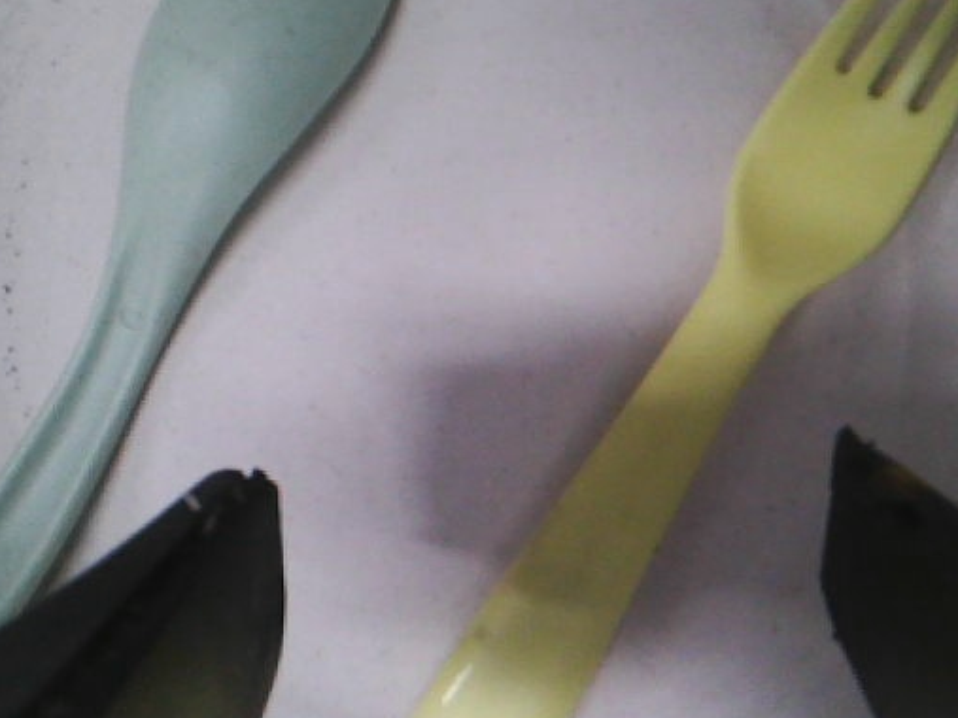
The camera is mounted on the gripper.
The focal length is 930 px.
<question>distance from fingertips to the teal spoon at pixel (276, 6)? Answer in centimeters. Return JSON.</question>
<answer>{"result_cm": 9.1}</answer>
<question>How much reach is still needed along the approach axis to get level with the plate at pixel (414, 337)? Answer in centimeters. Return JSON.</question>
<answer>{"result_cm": 4.7}</answer>
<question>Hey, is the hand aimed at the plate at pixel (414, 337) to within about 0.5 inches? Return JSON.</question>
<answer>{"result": false}</answer>
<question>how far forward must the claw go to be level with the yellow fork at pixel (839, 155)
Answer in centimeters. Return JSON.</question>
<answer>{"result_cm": 4.0}</answer>
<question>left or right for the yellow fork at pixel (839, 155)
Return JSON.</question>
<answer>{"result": "right"}</answer>
